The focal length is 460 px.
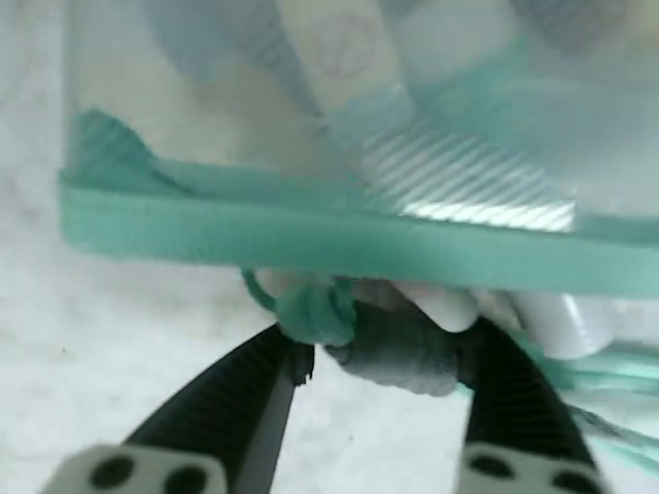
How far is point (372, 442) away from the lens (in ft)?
0.54

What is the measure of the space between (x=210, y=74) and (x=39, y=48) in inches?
1.53

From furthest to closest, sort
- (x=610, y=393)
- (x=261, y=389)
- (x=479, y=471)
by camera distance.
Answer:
(x=610, y=393) > (x=261, y=389) > (x=479, y=471)

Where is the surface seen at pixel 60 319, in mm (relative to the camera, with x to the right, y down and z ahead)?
(-76, 20, 126)

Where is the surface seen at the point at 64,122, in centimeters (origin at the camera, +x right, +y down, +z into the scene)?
(-6.0, -2.7, 10.2)

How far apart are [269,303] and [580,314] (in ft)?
0.24

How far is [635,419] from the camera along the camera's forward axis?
14.3cm

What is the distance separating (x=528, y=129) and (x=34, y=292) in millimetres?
129

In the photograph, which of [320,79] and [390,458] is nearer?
[320,79]

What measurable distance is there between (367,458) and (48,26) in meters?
0.16

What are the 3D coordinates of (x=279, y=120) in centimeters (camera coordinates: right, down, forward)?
(-1.2, -2.6, 9.4)

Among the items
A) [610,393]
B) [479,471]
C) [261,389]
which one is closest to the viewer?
[479,471]

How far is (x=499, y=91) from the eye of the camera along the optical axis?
0.327 feet

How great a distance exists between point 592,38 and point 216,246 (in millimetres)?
89

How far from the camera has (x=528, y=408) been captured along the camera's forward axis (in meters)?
0.09

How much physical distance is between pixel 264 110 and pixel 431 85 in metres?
0.04

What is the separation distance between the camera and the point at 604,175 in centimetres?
10.6

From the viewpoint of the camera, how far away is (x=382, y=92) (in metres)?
0.09

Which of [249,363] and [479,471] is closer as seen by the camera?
[479,471]

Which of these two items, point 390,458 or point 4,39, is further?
point 390,458

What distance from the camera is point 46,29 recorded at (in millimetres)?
96

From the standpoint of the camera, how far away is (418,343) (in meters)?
0.12

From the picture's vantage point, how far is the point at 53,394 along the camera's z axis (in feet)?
0.45
